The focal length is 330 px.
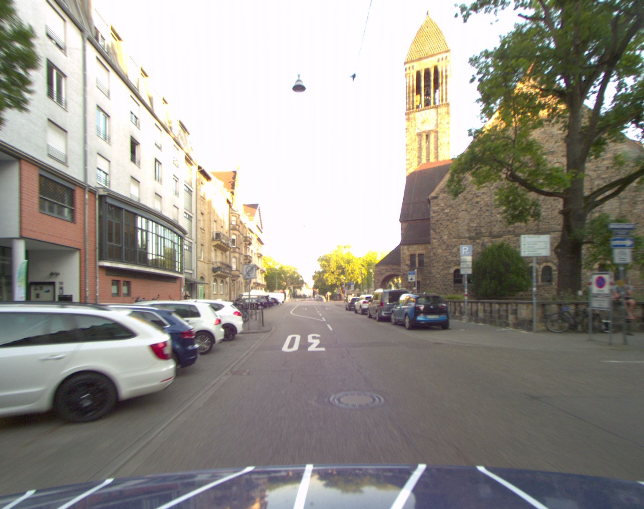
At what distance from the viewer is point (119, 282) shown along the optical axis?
2077 cm

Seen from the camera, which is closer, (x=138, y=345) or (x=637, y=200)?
(x=138, y=345)

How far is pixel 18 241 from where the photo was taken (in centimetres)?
1376

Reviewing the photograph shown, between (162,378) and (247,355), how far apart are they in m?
5.32

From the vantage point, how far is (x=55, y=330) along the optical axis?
12.6 feet

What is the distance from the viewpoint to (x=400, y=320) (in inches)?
606

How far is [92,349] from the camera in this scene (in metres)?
3.98

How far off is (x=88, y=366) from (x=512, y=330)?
45.7 feet

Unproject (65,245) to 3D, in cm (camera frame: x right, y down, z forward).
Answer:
(-1270, -39, 1620)

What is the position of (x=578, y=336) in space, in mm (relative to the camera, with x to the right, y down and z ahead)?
(9028, 2942, 11809)

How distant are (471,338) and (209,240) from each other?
34237 mm

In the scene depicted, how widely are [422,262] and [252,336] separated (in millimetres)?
25175

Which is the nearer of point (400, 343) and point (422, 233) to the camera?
point (400, 343)

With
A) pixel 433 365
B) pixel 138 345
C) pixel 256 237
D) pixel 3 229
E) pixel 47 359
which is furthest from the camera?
pixel 256 237

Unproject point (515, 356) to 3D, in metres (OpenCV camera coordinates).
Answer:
(5.04, 2.69, 8.60)

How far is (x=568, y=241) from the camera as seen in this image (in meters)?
16.5

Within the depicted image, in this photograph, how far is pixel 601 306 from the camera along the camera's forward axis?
10221 millimetres

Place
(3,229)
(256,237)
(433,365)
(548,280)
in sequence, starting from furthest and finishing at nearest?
(256,237)
(548,280)
(3,229)
(433,365)

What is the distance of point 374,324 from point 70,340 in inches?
622

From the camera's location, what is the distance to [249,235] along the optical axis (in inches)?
2684

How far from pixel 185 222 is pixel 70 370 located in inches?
1227

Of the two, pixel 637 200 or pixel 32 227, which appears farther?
pixel 637 200

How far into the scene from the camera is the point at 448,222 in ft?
105
